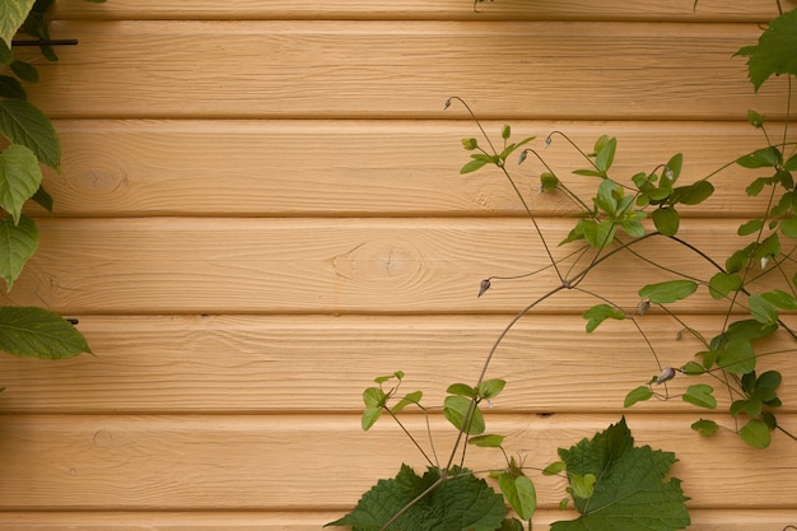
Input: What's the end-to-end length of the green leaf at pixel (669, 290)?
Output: 0.06 m.
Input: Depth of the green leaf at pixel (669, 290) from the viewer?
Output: 1.29 m.
